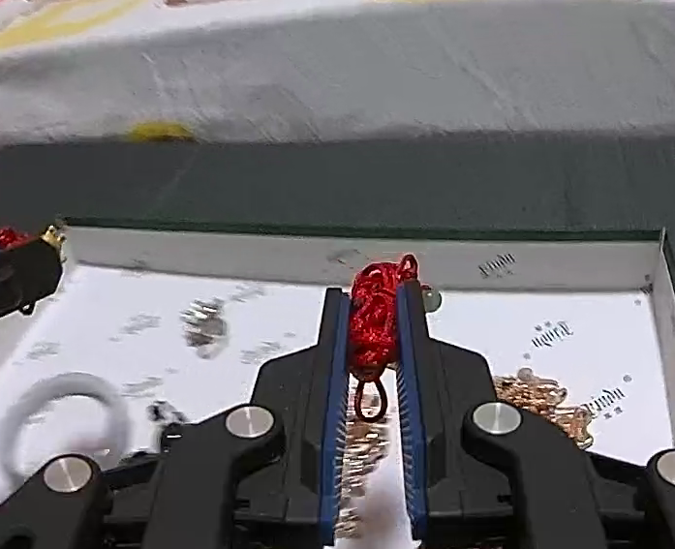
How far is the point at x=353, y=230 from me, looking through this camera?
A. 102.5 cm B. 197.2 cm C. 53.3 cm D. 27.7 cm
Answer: D
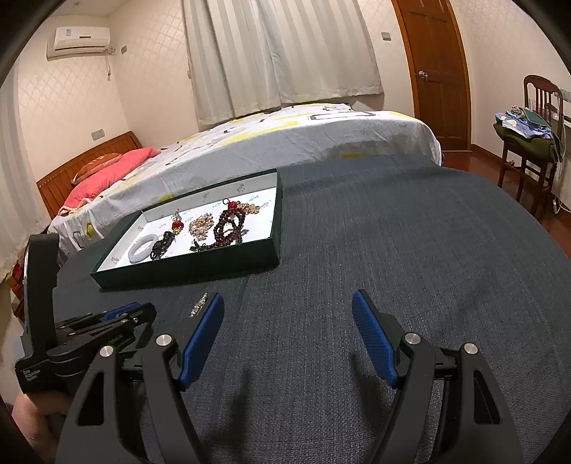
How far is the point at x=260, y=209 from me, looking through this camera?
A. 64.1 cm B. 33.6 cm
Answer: B
